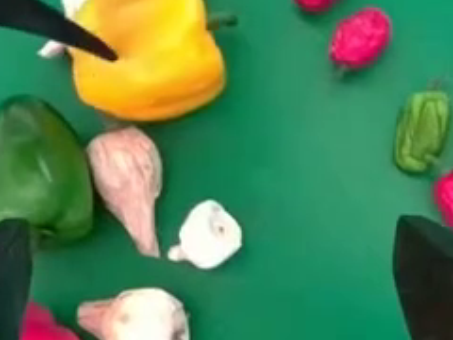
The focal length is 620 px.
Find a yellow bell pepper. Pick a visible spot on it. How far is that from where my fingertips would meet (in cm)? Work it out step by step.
Where the fingertips would meet: pixel (213, 247), depth ~ 10.9 cm
Yellow bell pepper: pixel (140, 12), depth ~ 30.1 cm
Ahead = object depth - fingertip depth = 30.1 - 10.9 = 19.2 cm
Right of the fingertips ~ -1.7 cm
Down from the fingertips ~ -8.2 cm
Straight-line distance = sqrt(ahead**2 + right**2 + down**2) = sqrt(19.2**2 + (-1.7)**2 + (-8.2)**2) = 20.9 cm
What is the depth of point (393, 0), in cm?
32.7
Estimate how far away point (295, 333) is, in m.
0.303
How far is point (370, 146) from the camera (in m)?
0.313
